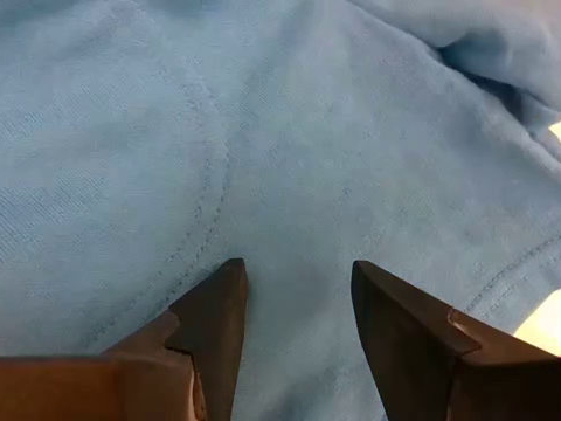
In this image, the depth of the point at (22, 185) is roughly 9.6 cm.
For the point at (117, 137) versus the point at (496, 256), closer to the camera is the point at (117, 137).
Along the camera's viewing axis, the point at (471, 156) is 14.2 cm out.
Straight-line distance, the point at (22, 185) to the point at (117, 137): 2.7 cm.
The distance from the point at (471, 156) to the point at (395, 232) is 4.4 cm.
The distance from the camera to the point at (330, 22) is 13.1 cm.
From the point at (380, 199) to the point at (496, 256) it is 5.0 cm.
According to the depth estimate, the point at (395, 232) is 12.9 cm from the camera.
